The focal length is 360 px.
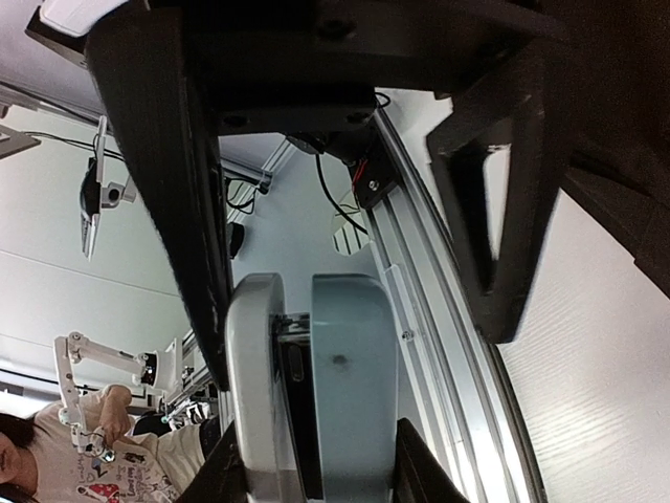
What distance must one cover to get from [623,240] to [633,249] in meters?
0.011

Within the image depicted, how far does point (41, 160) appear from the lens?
1027 millimetres

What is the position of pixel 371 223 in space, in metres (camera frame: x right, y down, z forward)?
(0.056, -0.037, 0.463)

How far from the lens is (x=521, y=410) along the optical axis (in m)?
0.259

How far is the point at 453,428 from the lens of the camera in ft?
0.967

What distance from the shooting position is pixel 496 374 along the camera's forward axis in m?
0.283

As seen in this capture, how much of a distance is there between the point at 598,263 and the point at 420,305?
0.186 meters

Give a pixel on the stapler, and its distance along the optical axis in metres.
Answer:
[343,394], 0.064 metres

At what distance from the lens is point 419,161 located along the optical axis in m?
0.437

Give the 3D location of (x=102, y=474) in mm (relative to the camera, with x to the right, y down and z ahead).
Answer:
(-595, 585, 699)

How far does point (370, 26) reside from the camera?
2.42 inches

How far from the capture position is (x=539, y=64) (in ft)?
0.203

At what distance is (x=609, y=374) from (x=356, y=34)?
0.291m

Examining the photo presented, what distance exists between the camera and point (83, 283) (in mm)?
1482

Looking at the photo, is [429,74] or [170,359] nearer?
[429,74]

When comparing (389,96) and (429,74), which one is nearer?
(429,74)

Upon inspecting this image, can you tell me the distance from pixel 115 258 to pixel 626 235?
1.719m
